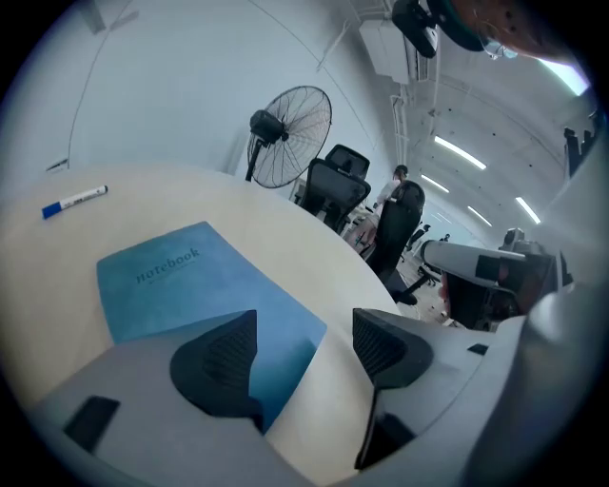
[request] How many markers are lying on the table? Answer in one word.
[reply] One
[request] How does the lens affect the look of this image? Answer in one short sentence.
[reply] The fisheye lens bends straight lines and leaves dark, rounded corners.
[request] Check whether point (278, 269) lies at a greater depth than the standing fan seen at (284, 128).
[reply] no
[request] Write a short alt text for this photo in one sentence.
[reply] A wide-angle view from a gripper reaching over a blue notebook on a round table, with a fan and office chairs behind.
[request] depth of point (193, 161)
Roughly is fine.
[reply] 100 centimetres
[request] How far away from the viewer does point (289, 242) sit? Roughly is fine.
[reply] 31 centimetres
